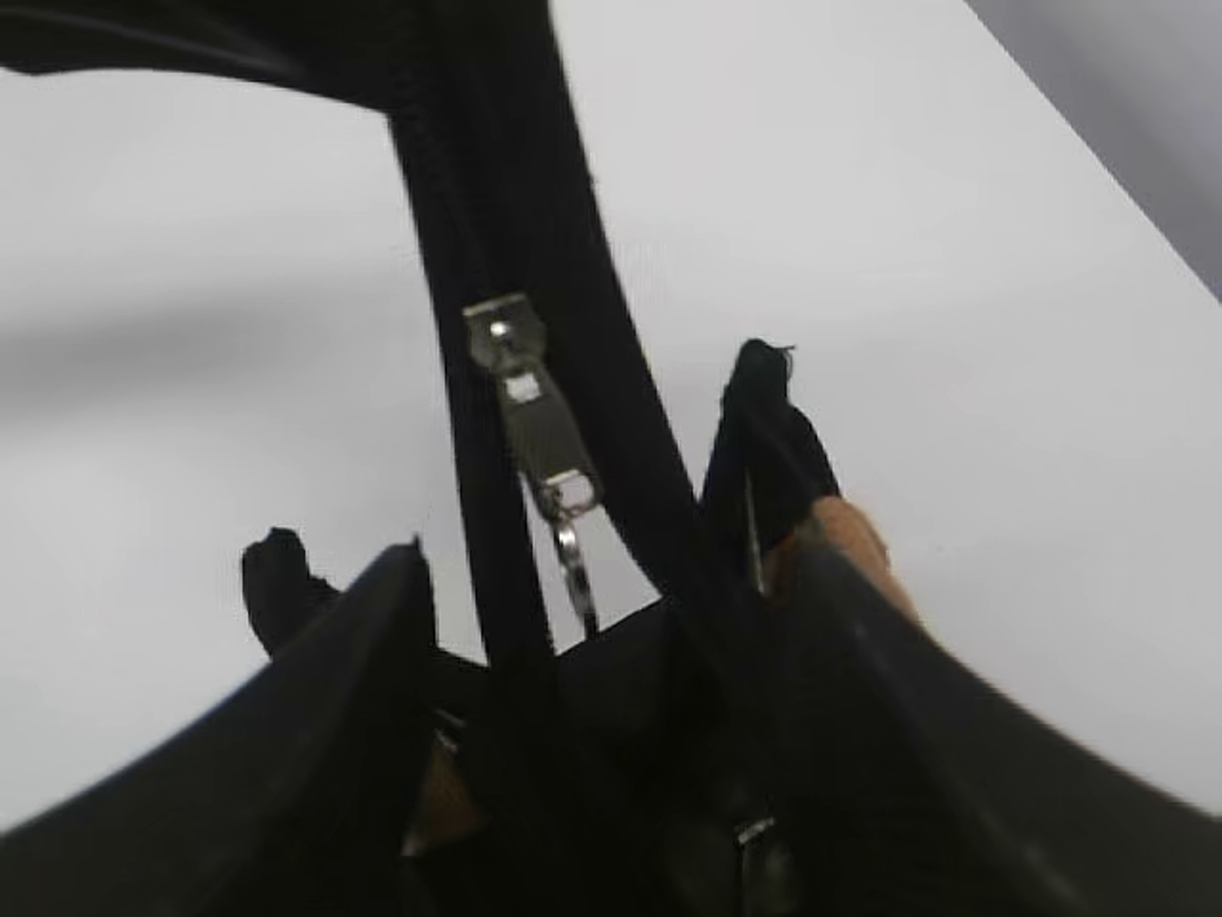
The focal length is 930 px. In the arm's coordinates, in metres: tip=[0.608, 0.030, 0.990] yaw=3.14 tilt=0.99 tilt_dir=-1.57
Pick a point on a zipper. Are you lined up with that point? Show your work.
Zipper: pixel (466, 247)
Where the gripper would land, going straight down: (604, 865)
Error right in the image ≈ -0.018 m
Error up in the image ≈ 0.042 m
Image right, in the arm's axes = (cos(yaw), sin(yaw)) = (cos(3.14), sin(3.14)) = (-1.000, 0.002)
Image up, in the arm's axes = (-sin(yaw), cos(yaw)) = (-0.002, -1.000)
Move = error right × image right + error up × image up = -0.018 × (-1.000, 0.002) + 0.042 × (-0.002, -1.000) = (0.018, -0.042) m
New position = tip + move = (0.608, 0.030) + (0.018, -0.042) = (0.626, -0.012) m
Length of the move = √(0.018² + (-0.042)²) = 0.046 m
Lined up (within 0.02 m)? 0.046 ≥ 0.02, so no
